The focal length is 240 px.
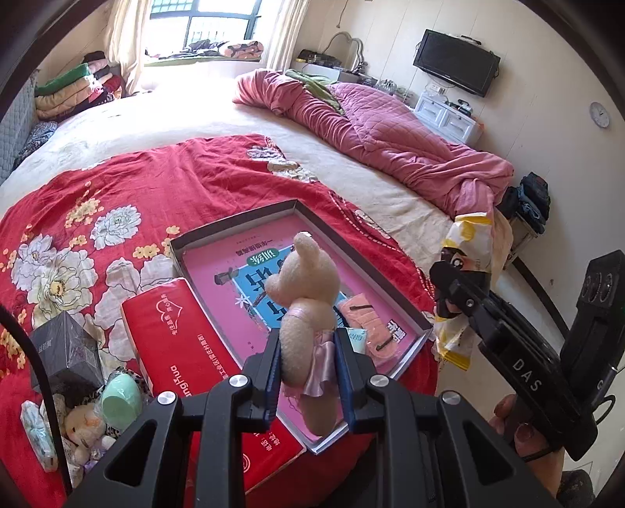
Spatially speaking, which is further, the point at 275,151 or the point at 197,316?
the point at 275,151

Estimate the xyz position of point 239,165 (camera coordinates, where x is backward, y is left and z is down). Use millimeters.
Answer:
(-483, 159, -241)

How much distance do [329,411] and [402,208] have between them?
543 mm

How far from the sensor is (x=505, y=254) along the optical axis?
67.1cm

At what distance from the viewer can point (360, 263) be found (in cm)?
35.1

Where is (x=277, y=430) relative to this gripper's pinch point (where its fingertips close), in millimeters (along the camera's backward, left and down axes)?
(-9, 22, 73)

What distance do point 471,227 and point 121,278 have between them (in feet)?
1.25

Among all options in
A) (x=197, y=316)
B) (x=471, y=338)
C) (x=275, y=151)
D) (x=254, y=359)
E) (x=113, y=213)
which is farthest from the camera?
(x=275, y=151)

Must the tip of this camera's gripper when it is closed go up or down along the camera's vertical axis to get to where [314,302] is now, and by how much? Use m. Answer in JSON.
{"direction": "up", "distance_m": 0.020}

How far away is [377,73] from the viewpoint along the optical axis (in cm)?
190.5

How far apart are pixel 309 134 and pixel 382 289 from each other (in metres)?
0.68

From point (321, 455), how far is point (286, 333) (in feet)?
0.61

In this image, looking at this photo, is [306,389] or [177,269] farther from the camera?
[177,269]

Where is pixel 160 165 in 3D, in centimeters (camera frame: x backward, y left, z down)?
(-43.7, 34.9, -25.2)

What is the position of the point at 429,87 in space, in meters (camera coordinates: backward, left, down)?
(-1.585, -1.153, -1.806)

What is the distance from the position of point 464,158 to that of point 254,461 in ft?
3.06

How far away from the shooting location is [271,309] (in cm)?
28.8

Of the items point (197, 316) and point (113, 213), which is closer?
point (197, 316)

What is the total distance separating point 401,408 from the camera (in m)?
0.06

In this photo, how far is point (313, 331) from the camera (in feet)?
0.36

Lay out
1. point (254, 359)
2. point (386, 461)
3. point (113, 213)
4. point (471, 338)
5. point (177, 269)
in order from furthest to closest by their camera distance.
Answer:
point (113, 213) → point (177, 269) → point (471, 338) → point (254, 359) → point (386, 461)

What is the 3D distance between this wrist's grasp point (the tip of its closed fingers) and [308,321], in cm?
2.3

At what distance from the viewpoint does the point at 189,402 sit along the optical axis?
68mm

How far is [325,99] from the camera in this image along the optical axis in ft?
2.69

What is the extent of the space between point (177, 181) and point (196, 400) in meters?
0.47

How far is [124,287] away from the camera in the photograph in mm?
244

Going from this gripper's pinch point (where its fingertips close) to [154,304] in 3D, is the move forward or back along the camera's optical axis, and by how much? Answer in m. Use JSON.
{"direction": "forward", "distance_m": 0.037}
